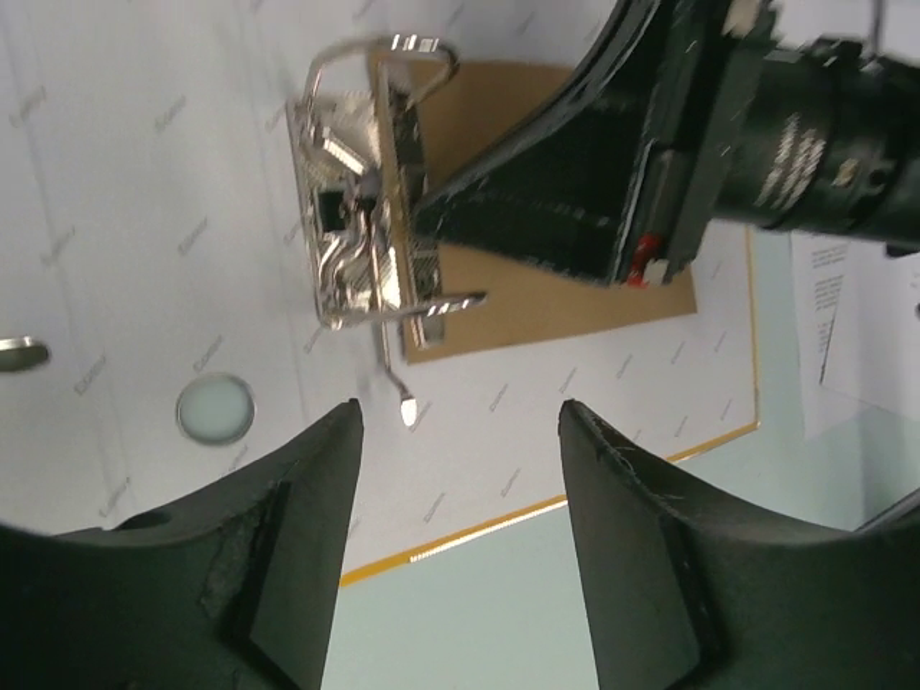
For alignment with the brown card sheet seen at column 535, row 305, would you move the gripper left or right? Right.
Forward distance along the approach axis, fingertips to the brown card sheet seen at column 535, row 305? Roughly 0.108 m.
